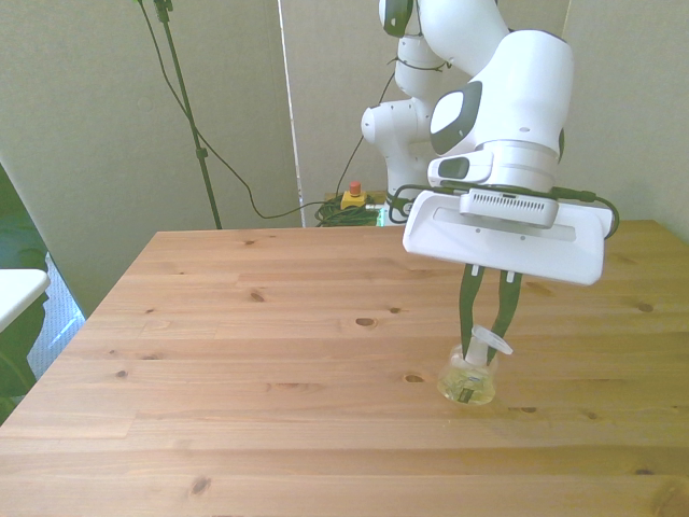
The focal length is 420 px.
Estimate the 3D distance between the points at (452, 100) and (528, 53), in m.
0.091
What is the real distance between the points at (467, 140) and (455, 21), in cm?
23.0
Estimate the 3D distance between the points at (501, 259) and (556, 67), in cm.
19.6
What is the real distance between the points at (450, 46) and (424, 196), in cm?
30.5
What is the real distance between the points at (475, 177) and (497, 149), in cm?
3.4
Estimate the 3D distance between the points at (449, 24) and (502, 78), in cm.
22.3
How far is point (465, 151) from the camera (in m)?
0.508
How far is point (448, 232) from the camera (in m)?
0.454
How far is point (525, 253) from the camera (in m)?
0.427
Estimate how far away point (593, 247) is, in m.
0.408
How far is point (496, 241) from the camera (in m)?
0.437
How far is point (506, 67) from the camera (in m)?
0.436
